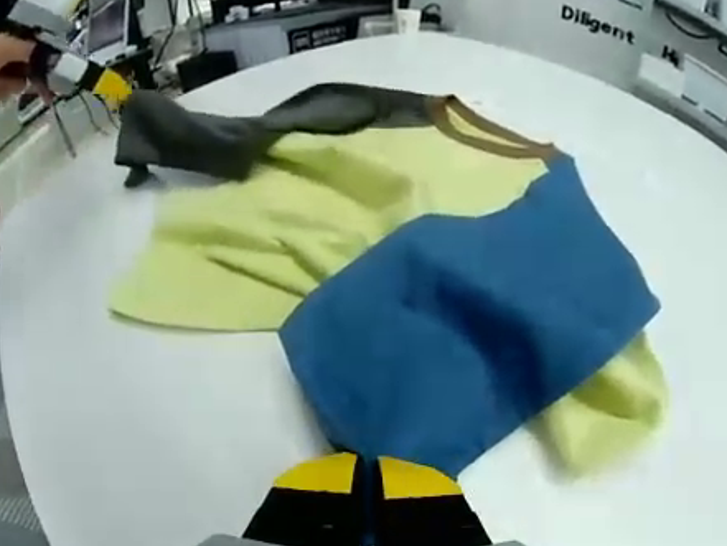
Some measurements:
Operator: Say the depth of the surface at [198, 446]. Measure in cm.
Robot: 13.8
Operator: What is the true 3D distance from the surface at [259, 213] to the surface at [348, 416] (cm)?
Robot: 17.4
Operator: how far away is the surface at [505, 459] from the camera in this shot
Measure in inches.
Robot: 5.2
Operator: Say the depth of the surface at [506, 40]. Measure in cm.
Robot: 194.8
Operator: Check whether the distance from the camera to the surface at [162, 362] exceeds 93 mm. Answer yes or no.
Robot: yes
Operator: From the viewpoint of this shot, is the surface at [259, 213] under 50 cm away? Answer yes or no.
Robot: yes
